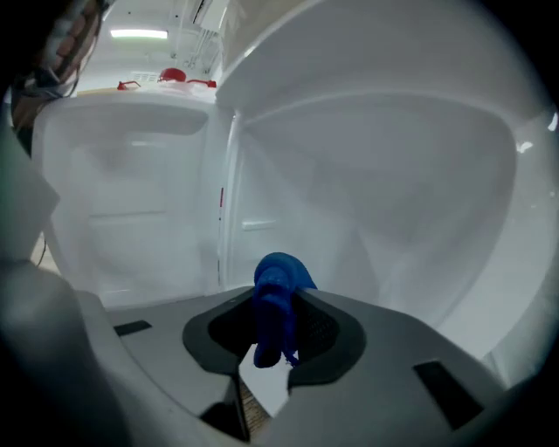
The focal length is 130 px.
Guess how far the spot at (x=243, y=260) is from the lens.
24.1 centimeters

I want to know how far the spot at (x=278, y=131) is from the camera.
18.2 centimeters

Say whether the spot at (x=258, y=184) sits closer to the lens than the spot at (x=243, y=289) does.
no

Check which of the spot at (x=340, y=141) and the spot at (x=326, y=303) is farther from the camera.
the spot at (x=340, y=141)

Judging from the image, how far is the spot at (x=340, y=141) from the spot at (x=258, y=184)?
16.6 centimeters

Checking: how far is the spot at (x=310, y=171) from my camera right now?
25.1 centimeters

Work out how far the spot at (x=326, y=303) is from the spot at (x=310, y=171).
23.7 centimeters

